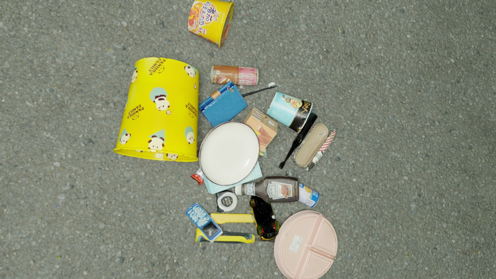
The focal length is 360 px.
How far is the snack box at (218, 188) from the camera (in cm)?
109.3
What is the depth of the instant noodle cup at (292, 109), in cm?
112.4
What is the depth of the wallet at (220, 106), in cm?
110.3
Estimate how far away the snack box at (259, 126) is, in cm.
109.4
